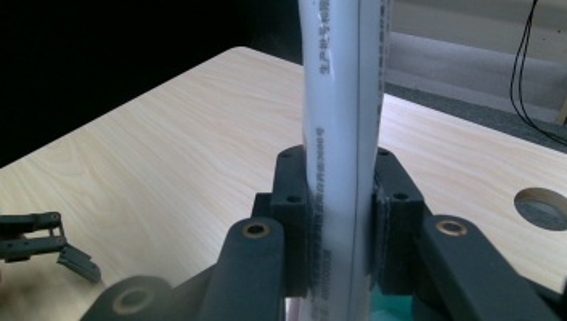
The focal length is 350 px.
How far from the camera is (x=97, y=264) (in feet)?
1.133

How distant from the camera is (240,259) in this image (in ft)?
0.207

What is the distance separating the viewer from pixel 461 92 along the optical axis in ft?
5.171

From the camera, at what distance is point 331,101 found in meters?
0.073

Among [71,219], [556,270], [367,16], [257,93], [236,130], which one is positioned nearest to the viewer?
[367,16]

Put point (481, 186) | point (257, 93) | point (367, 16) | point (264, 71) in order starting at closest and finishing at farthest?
point (367, 16)
point (481, 186)
point (257, 93)
point (264, 71)

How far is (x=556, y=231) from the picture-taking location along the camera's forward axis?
0.944 feet

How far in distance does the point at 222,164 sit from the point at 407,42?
147.0 cm

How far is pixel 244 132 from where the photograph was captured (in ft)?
1.528

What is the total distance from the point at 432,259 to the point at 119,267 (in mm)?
338

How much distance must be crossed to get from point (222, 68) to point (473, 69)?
1.293 m

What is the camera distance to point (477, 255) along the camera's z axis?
6.1 centimetres

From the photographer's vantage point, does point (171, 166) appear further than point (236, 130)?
No

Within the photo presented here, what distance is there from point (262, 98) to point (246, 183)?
0.565 feet

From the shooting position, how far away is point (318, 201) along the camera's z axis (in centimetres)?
8.0

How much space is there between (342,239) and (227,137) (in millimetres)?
396

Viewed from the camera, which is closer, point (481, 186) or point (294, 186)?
point (294, 186)

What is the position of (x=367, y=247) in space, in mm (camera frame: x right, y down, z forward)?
(20, 21, 83)

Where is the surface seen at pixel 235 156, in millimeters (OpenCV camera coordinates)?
(-58, -5, 431)

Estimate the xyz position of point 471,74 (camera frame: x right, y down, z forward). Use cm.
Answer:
(83.4, -38.2, 149.5)

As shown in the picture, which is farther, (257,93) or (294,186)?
(257,93)

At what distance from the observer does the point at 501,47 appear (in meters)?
1.312

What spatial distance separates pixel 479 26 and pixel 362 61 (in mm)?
1545
